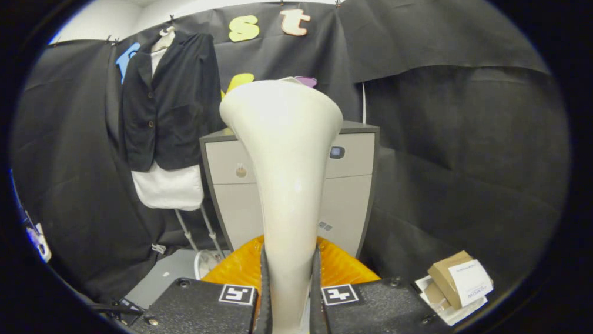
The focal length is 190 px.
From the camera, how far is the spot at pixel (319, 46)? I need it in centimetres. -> Roughly 93.4 centimetres
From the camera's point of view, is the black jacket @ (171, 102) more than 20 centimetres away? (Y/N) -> Y
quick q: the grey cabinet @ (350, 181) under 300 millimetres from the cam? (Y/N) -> N
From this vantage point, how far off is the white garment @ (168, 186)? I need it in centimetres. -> Roughly 58.4 centimetres
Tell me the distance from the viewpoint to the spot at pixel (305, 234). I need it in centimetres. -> Roughly 11.2 centimetres
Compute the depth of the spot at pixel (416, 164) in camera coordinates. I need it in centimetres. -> Roughly 68.9 centimetres
